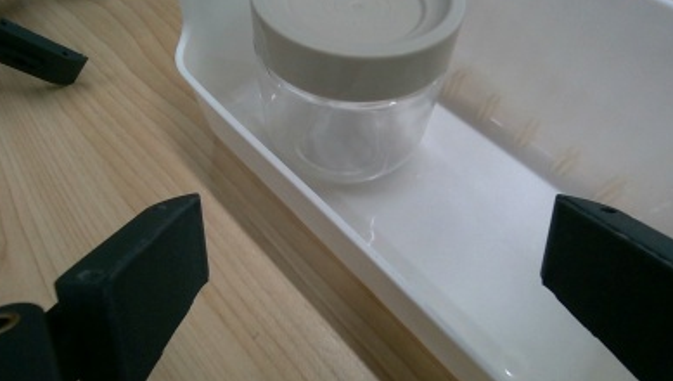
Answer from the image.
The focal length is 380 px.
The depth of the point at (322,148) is 6.5 in.
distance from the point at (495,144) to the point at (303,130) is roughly 4.7 in
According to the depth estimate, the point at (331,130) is 6.0 in from the camera.
